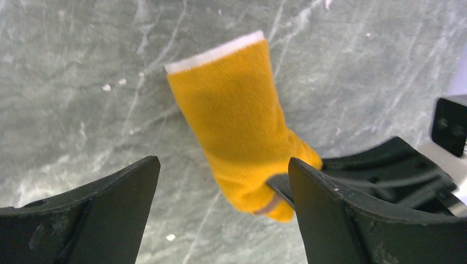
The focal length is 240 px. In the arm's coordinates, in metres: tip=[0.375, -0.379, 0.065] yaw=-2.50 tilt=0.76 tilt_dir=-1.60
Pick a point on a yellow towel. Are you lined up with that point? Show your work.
Yellow towel: pixel (221, 81)
Where the gripper would land if lowered straight down: (206, 148)
Gap right in the image: about 0.006 m
Gap up in the image: about 0.048 m
Image right, in the arm's axes = (cos(yaw), sin(yaw)) = (cos(-2.50), sin(-2.50)) = (-0.801, -0.598)
Image up, in the arm's axes = (-sin(yaw), cos(yaw)) = (0.598, -0.801)
Move = gap right * image right + gap up * image up = 0.006 * (-0.801, -0.598) + 0.048 * (0.598, -0.801) = (0.024, -0.042) m
New position = tip + move = (0.375, -0.379) + (0.024, -0.042) = (0.399, -0.421) m
Distance to move = sqrt(0.024^2 + (-0.042)^2) = 0.048 m
Lined up (within 0.02 m)? 0.048 >= 0.02, so no
